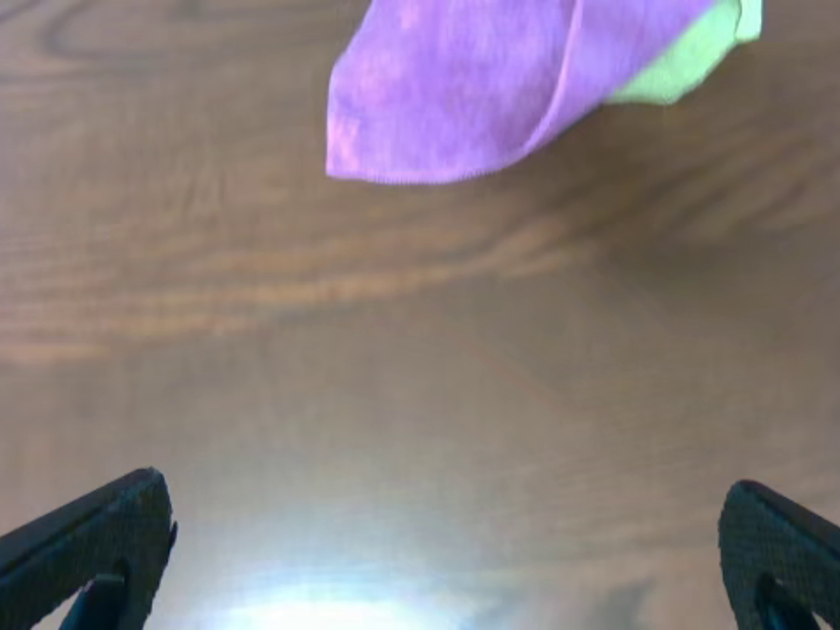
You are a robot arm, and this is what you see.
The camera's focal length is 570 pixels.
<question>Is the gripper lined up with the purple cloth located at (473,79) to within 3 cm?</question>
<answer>no</answer>
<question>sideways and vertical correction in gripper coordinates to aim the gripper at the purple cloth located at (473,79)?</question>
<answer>right 0.6 in; up 2.3 in</answer>
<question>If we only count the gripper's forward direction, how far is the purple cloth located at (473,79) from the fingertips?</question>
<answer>roughly 10.5 in</answer>
